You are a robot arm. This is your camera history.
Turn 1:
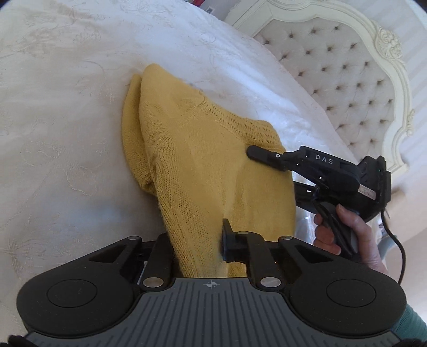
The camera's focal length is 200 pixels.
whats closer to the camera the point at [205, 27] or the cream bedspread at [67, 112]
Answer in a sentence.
The cream bedspread at [67, 112] is in front.
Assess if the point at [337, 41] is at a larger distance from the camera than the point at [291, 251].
yes
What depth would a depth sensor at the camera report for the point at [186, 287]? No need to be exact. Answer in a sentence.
The depth is 0.06 m.
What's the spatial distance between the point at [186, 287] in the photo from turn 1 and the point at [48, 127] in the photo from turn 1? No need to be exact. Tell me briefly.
Best guess: 0.15 m.
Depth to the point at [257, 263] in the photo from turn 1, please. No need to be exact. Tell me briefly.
Approximately 0.07 m.
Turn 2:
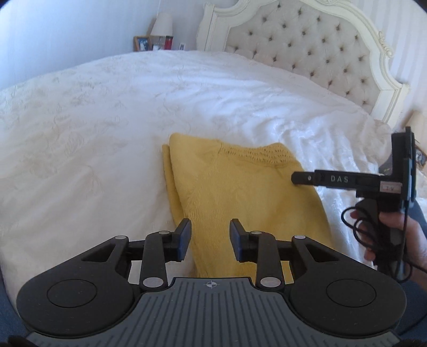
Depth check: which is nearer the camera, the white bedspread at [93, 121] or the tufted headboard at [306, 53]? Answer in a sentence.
The white bedspread is closer.
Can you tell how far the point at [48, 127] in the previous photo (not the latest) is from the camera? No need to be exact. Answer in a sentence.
It's roughly 0.11 m from the lens.
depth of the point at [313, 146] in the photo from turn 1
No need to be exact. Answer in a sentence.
I'd say 0.58 m.
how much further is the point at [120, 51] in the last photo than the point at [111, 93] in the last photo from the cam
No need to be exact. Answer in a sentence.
The point at [120, 51] in the last photo sits 0.91 m further back.
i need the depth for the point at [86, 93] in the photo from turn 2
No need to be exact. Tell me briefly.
About 0.39 m.
